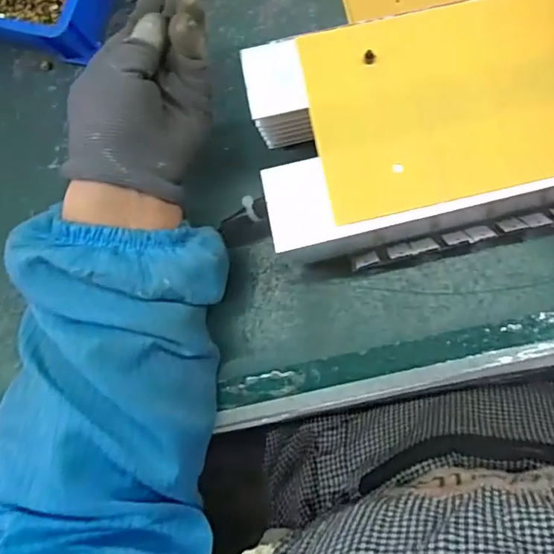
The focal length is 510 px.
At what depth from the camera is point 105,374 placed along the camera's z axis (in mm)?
307

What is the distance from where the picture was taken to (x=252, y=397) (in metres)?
0.378

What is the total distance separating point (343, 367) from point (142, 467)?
129mm

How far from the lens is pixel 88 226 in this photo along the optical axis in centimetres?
30.3

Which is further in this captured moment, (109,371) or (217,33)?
(217,33)

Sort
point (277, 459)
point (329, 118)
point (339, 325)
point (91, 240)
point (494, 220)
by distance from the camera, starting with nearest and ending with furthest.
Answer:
point (329, 118)
point (91, 240)
point (494, 220)
point (339, 325)
point (277, 459)

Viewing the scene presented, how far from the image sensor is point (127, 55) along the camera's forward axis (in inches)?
11.91

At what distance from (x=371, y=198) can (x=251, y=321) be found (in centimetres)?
15.5

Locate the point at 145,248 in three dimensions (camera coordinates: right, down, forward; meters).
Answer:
(-0.071, -0.020, 0.308)

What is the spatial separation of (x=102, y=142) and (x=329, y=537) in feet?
0.800

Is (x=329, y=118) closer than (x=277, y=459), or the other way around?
(x=329, y=118)

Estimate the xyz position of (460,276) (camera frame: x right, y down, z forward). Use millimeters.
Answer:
(133, -1, 362)

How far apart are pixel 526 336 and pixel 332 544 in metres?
0.173

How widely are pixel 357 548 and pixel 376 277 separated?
15.5 centimetres

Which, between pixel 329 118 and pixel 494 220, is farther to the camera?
pixel 494 220

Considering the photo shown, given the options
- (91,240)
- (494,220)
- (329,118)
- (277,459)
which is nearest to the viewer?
(329,118)

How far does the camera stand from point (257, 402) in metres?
0.379

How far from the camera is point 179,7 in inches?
11.46

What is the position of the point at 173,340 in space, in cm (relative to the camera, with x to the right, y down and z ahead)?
(-5.6, 3.2, 32.4)

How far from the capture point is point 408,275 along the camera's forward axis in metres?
0.366

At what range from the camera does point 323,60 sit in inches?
10.51

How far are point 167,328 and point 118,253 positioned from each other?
0.052 m

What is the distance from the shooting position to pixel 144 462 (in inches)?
12.77
